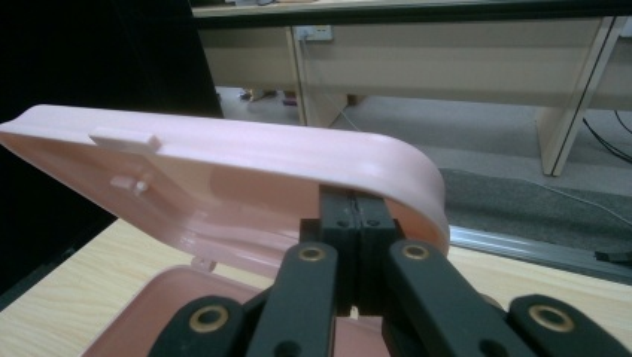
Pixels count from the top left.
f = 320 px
How far away from the viewer does the point at 127,67 sit? Report lengths in inches.
Answer: Around 46.9 in.
I'm wondering how far the lid located at 246,159 is from the point at 64,211. Report lengths in inches.
Answer: Around 50.5 in.
Which one is closer up, the point at 596,113 or the lid located at 246,159?
Answer: The lid located at 246,159.
Is it the point at 155,314 or the point at 64,211 that's farther from the camera?
Answer: The point at 64,211.
Depth-wise, the point at 464,155 or the point at 623,240: which comes first?
Answer: The point at 623,240.
how about the point at 145,235, is it farther than 8 in from the camera
Write 1 for yes and 0 for no.
Answer: 1
